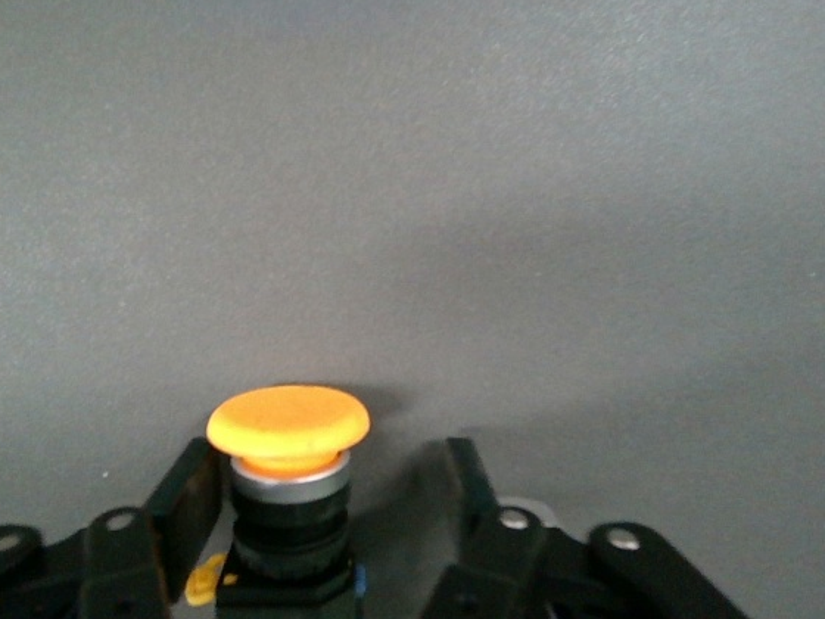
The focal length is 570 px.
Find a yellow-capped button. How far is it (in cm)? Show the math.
Location: (288, 423)
Endpoints: (206, 432), (369, 432)
Apparent size = 369 − 206 = 163 px
True size ≈ 3.9 cm
Distance = focal length × true size ÷ apparent size = 570 × 3.9 ÷ 163 = 13.6 cm
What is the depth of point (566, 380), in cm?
16.0
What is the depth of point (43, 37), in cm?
15.4
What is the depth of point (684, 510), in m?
0.161
